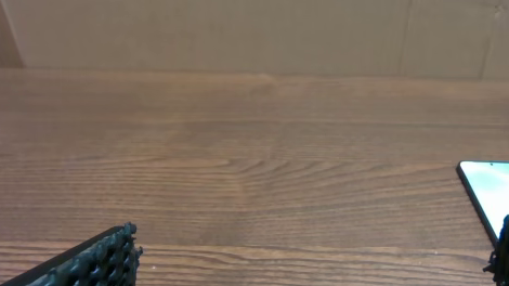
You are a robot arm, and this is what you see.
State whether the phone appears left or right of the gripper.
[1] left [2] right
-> 2
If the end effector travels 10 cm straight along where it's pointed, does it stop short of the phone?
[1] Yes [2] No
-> 1
